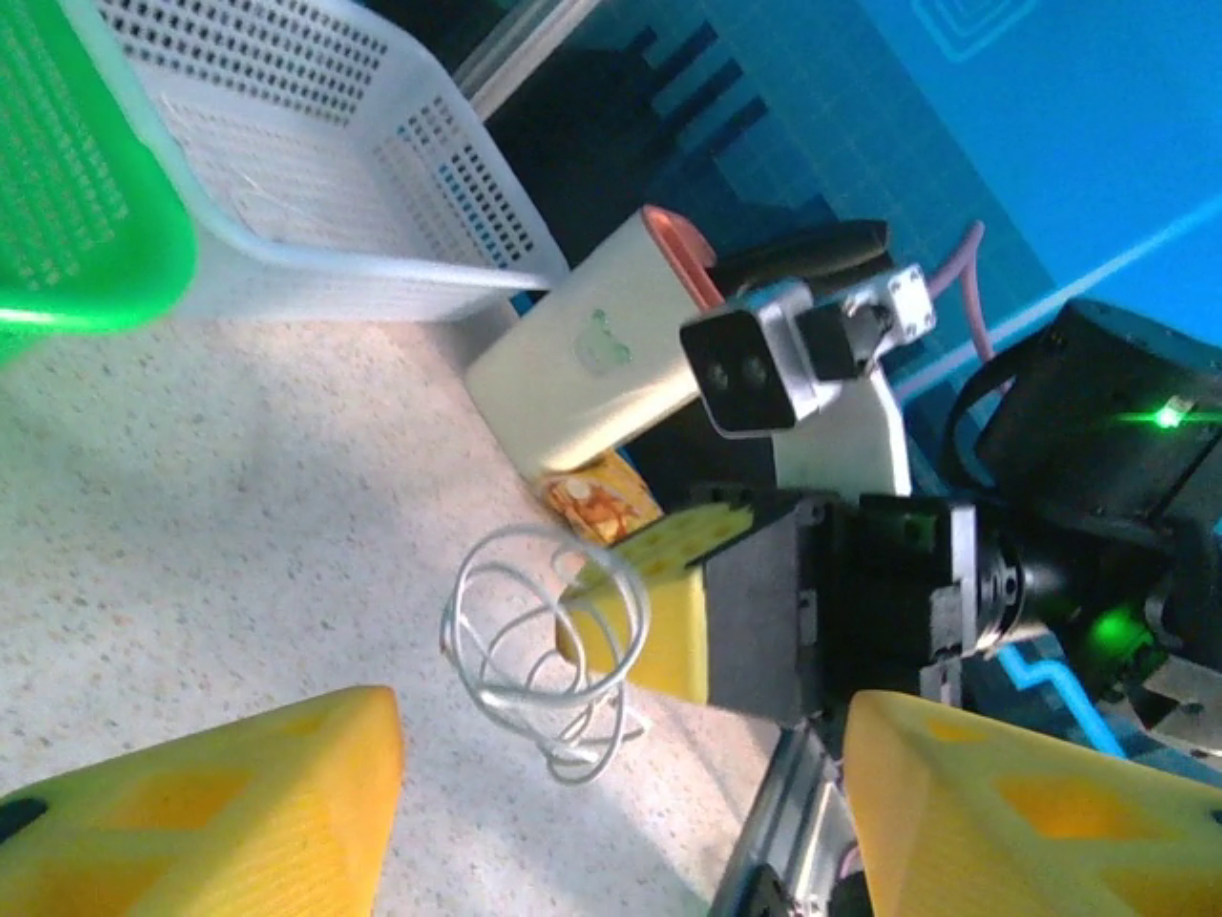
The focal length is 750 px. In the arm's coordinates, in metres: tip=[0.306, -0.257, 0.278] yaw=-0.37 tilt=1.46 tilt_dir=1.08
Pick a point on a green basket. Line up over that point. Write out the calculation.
Green basket: at (96, 224)
Spot straight below the gripper: below the image
Gap right in the image ≈ -0.135 m
Gap up in the image ≈ 0.262 m
Image right, in the arm's axes = (cos(yaw), sin(yaw)) = (cos(-0.37), sin(-0.37)) = (0.932, -0.362)
Image up, in the arm's axes = (-sin(yaw), cos(yaw)) = (0.362, 0.932)
Move = gap right × image right + gap up × image up = -0.135 × (0.932, -0.362) + 0.262 × (0.362, 0.932) = (-0.031, 0.293) m
New position = tip + move = (0.306, -0.257) + (-0.031, 0.293) = (0.275, 0.036) m
Distance to move = √((-0.031)² + 0.293²) = 0.295 m
Lined up already (within 0.02 m)? 0.295 ≥ 0.02, so no
